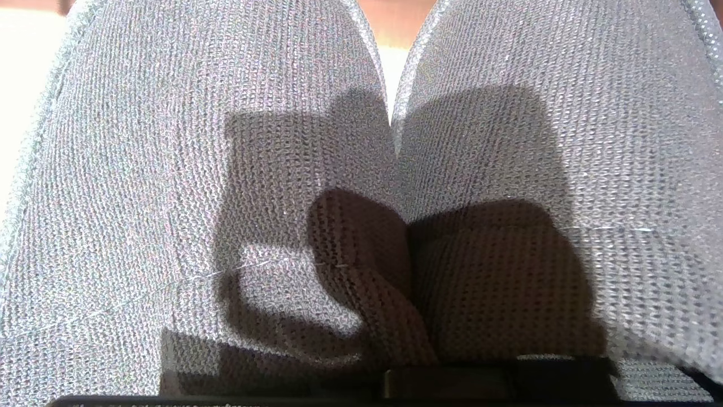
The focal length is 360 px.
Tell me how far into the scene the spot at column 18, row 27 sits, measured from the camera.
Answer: 51.5 cm.
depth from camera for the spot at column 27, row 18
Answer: 51.4 cm.
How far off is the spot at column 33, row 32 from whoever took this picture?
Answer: 51.6 cm.
